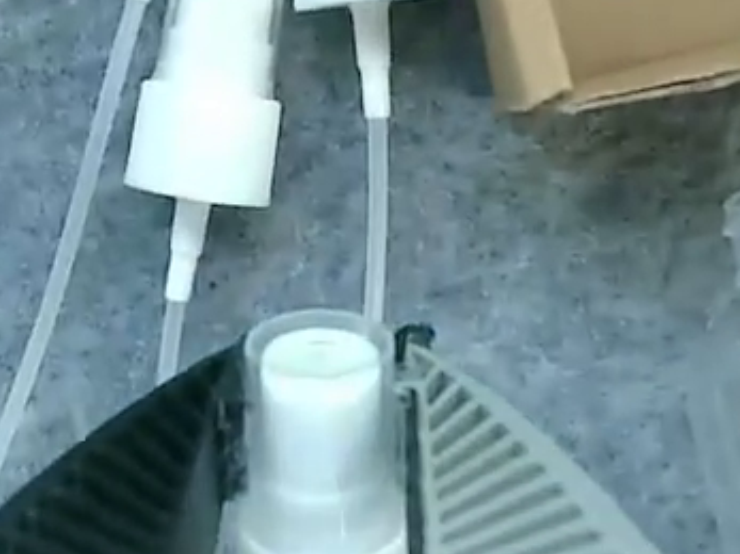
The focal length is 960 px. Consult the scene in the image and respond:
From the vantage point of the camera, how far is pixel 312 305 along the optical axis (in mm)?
164

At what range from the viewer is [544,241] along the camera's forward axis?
160 mm

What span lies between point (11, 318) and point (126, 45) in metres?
0.053

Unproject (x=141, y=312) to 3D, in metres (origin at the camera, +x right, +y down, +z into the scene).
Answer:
(-0.040, 0.006, 0.166)

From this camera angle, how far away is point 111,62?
0.157 m

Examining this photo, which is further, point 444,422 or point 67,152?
point 67,152

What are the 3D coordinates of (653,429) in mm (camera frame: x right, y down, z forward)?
(47, 25, 166)

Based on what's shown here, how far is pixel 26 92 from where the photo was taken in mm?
159

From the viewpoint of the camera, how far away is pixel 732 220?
0.142m

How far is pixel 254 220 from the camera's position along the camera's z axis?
16.1cm

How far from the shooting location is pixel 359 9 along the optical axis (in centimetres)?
14.3

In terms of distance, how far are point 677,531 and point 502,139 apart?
0.238ft

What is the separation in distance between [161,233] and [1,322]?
0.034 m

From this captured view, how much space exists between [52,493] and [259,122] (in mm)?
63

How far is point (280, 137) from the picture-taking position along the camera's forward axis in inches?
6.22

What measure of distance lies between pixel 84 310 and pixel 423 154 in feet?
0.213

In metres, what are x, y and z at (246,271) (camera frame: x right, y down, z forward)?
(-0.021, -0.001, 0.163)

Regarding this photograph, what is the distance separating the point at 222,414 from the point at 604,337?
0.070 meters

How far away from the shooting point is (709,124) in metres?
0.155

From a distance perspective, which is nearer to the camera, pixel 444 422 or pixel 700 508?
pixel 444 422

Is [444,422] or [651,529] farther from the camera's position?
[651,529]
